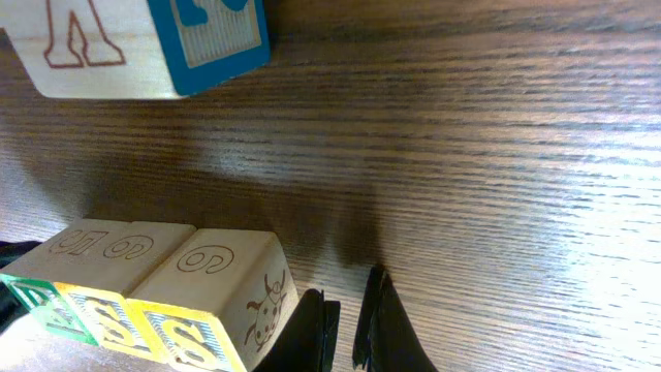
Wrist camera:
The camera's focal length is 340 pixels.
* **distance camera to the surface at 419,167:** 7.4 cm.
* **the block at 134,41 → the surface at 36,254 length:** 10.6 cm.
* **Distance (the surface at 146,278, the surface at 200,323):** 2.4 cm.
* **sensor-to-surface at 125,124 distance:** 10.0 cm.
